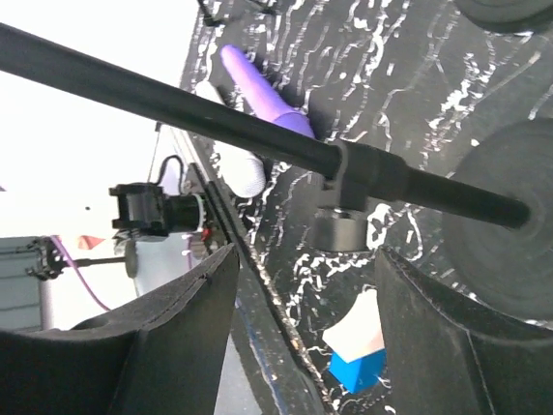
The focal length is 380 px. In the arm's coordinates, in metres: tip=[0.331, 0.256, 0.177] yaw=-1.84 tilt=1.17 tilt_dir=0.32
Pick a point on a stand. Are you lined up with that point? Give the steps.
Stand: at (551, 222)
Going straight down, the gripper lands at: (319, 252)
Offset right in the image ≈ 0.036 m
Offset up in the image ≈ 0.010 m
Image right, in the arm's axes = (cos(yaw), sin(yaw)) = (cos(-1.84), sin(-1.84)) = (-0.266, -0.964)
Image up, in the arm's axes = (-sin(yaw), cos(yaw)) = (0.964, -0.266)
Move = offset right × image right + offset up × image up = 0.036 × (-0.266, -0.964) + 0.010 × (0.964, -0.266) = (0.000, -0.037) m
Target = tip + move = (0.331, 0.256) + (0.000, -0.037) = (0.331, 0.219) m
Distance to move = √(0.000² + (-0.037)²) = 0.037 m
Lined up (within 0.02 m)? 0.037 ≥ 0.02, so no
